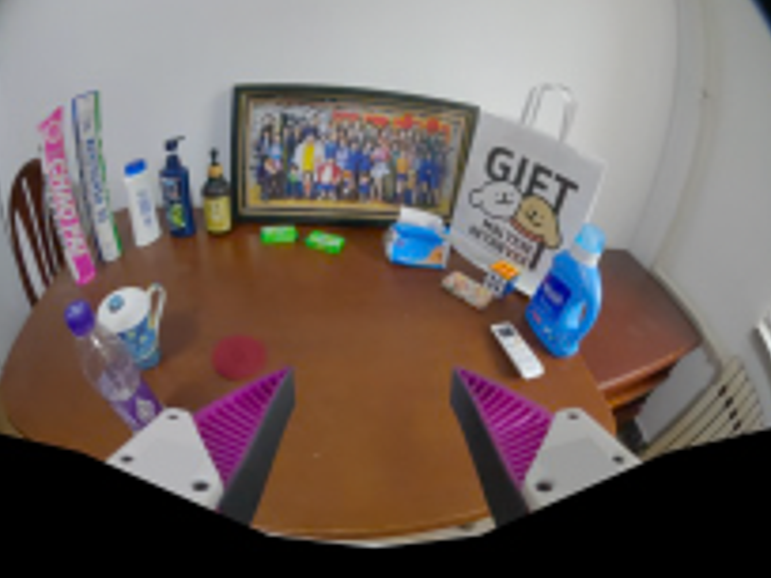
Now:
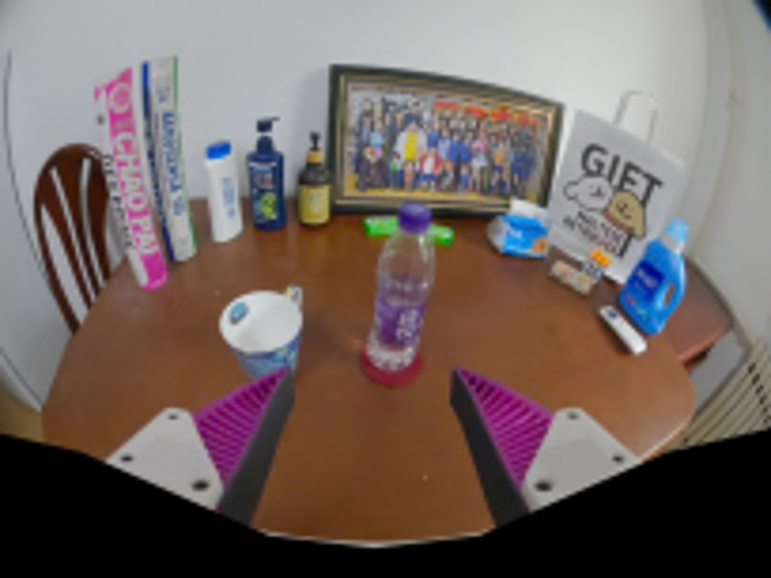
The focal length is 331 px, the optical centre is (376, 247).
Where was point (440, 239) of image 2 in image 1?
[328, 248]
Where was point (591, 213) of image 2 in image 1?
[497, 221]
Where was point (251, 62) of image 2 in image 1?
[172, 85]
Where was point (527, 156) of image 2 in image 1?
[435, 163]
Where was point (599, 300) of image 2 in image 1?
[497, 315]
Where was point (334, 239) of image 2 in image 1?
[237, 246]
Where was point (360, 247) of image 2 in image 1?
[258, 254]
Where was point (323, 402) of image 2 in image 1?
[175, 384]
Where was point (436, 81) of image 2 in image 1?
[331, 92]
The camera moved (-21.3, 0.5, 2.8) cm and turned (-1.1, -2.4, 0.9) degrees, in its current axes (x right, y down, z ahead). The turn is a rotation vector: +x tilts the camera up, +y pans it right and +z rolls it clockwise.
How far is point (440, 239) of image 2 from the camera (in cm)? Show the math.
In image 1: (328, 248)
Lens distortion: small
Without the rotation = (328, 248) rotated by (1.1, 2.4, -0.9) degrees = (342, 242)
Parallax in x = 342 - 440 = -98 px
Pixels from centre = 342 - 376 = -34 px
Depth = (focal length * move right - pixels from centre * move ahead) / parallax = (331 * (-21.3) - (-34) * 2.8) / (-98) = (-7050.3 - (-95.2)) / (-98) = -6955.1 / (-98) = 71.0 cm
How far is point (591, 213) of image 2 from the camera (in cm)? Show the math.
In image 1: (497, 221)
Lens distortion: too large to triangulate
Depth ~ 66.2 cm
